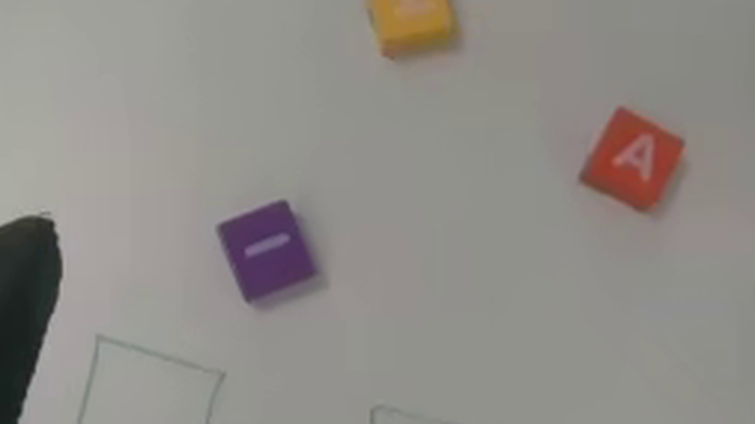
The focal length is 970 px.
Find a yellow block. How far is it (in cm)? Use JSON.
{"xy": [410, 4], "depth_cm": 39.2}
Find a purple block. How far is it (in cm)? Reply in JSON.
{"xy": [264, 243], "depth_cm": 37.2}
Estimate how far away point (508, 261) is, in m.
0.387
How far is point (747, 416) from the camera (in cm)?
37.5
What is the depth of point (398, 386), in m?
0.377
